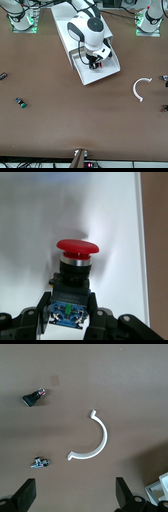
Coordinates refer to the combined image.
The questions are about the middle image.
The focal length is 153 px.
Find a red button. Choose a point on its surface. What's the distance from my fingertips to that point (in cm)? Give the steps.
Where the fingertips would meet: at (70, 301), depth ~ 16.4 cm
Red button: at (77, 247), depth ~ 13.0 cm
Forward = object depth - fingertip depth = 13.0 - 16.4 = -3.4 cm
Right of the fingertips ~ 0.8 cm
Down from the fingertips ~ -5.9 cm
Distance = sqrt(forward**2 + right**2 + down**2) = sqrt((-3.4)**2 + 0.8**2 + (-5.9)**2) = 6.9 cm
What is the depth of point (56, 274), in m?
0.149
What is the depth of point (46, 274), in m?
0.203
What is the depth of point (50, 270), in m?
0.202
